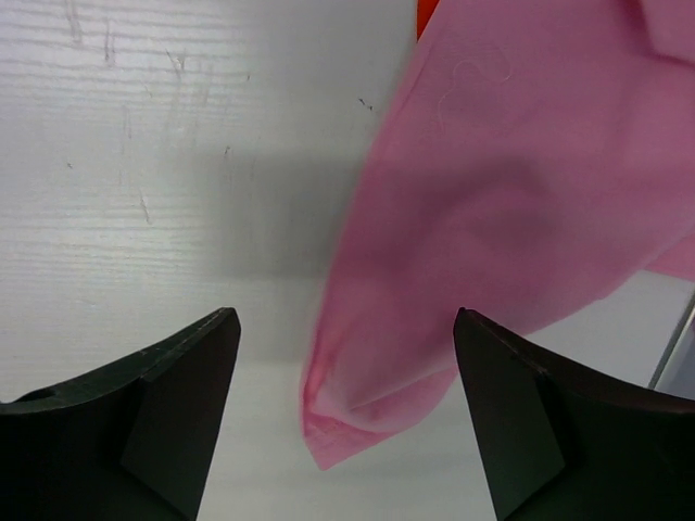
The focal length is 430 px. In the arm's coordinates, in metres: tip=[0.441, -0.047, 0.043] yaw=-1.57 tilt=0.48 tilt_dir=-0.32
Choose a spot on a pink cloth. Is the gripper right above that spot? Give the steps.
Pink cloth: at (529, 173)
Going straight down, the gripper lands at: (331, 276)
Gap right in the picture ≈ 0.079 m
Gap up in the picture ≈ 0.042 m
Picture right, in the arm's axes = (cos(yaw), sin(yaw)) = (cos(-1.57), sin(-1.57)) = (0.001, -1.000)
Picture up, in the arm's axes = (-sin(yaw), cos(yaw)) = (1.000, 0.001)
Move = gap right × picture right + gap up × picture up = 0.079 × (0.001, -1.000) + 0.042 × (1.000, 0.001) = (0.042, -0.079) m
Goal = tip + move = (0.441, -0.047) + (0.042, -0.079) = (0.483, -0.126) m
Length of the move = √(0.042² + (-0.079)²) = 0.089 m
Lined up (within 0.02 m)? 0.089 ≥ 0.02, so no
